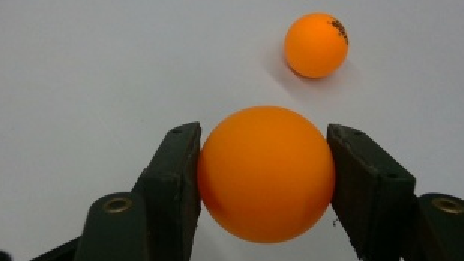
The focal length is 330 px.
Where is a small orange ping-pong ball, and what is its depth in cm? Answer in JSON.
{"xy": [265, 164], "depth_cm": 7.8}
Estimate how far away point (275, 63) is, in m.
0.218
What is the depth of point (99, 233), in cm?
6.1
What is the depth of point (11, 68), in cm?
19.2
